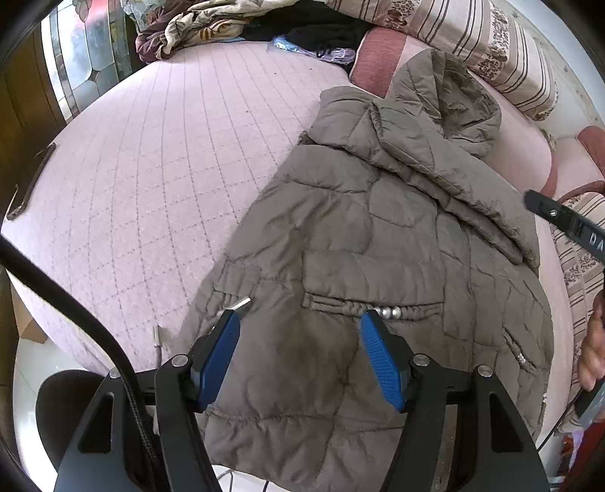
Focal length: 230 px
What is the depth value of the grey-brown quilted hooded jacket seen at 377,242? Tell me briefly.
20.5 centimetres or so.

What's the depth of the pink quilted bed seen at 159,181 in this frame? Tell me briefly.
About 21.8 centimetres from the camera.

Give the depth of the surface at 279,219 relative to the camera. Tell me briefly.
18.4 centimetres from the camera.

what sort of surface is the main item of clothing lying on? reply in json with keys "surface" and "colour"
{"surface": "bed", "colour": "pink"}

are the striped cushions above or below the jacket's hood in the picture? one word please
above

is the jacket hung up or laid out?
laid out flat

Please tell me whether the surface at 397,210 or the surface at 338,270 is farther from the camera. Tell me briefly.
The surface at 397,210.

